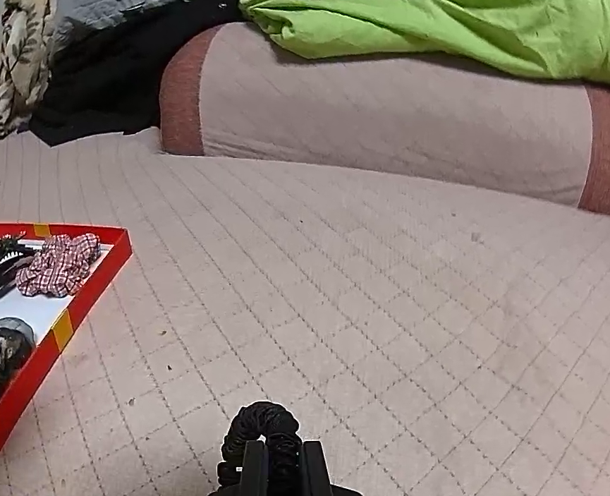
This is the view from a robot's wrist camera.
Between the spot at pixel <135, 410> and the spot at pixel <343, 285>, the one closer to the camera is the spot at pixel <135, 410>.
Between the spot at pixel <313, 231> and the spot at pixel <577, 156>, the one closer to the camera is the spot at pixel <313, 231>.
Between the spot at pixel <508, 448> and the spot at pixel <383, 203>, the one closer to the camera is the spot at pixel <508, 448>.
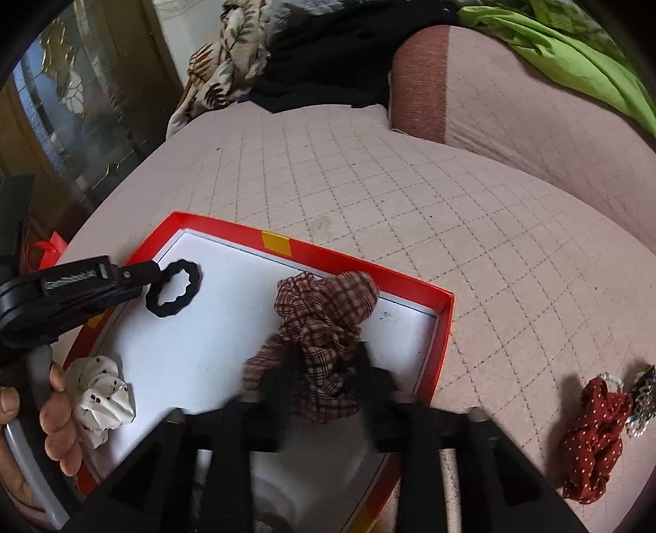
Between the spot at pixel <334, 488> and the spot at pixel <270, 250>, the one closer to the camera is the spot at pixel <334, 488>.
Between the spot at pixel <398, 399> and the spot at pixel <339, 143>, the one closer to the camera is the spot at pixel <398, 399>.
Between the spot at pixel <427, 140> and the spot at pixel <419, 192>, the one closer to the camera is the spot at pixel <419, 192>.
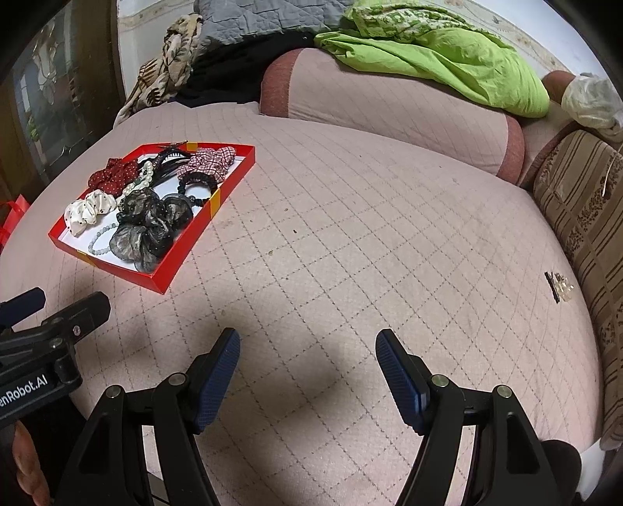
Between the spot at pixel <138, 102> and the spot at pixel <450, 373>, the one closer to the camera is the spot at pixel <450, 373>.
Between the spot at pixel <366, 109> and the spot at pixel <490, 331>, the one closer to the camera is the spot at pixel <490, 331>.
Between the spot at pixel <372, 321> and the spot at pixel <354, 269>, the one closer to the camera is the spot at pixel <372, 321>.
